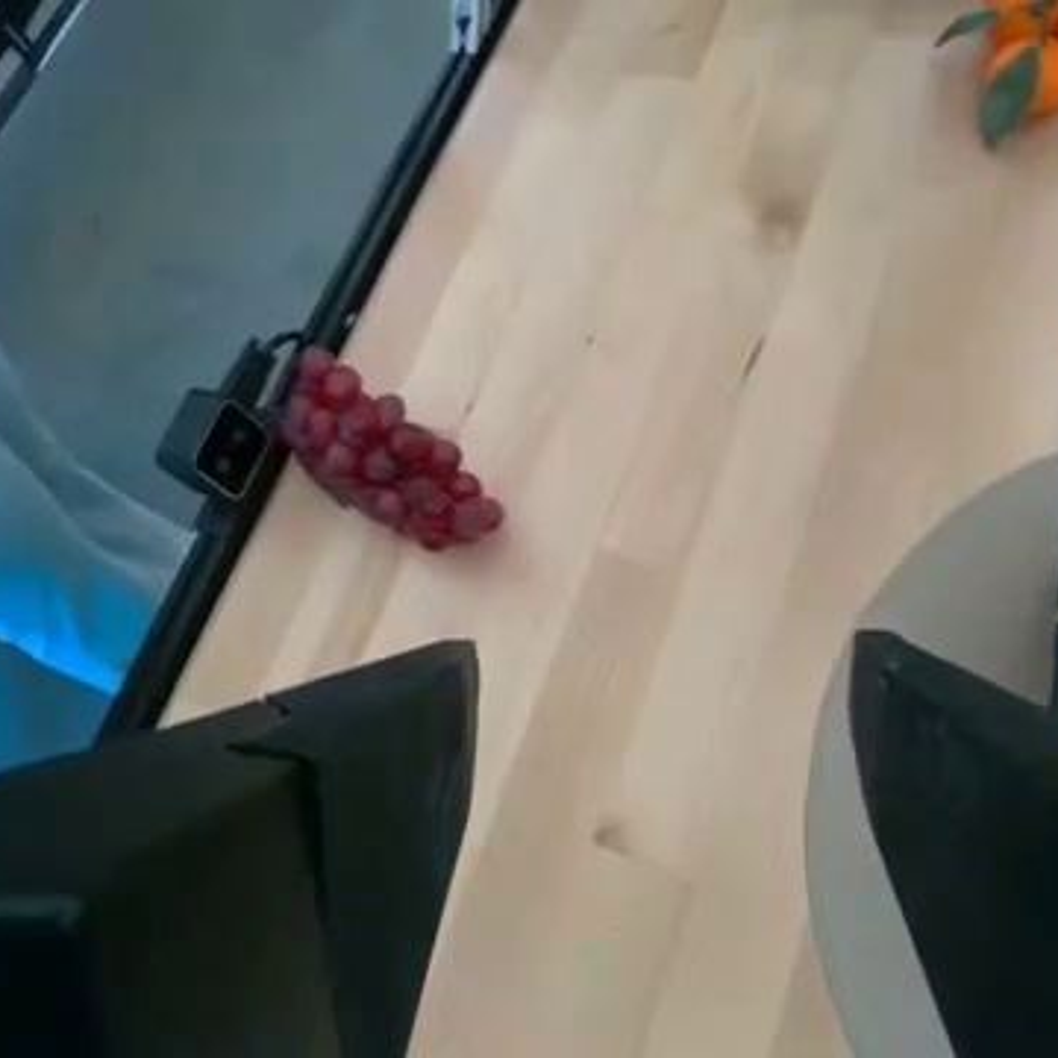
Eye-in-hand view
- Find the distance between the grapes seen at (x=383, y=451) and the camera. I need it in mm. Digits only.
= 482
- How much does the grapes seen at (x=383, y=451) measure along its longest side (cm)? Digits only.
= 12.5
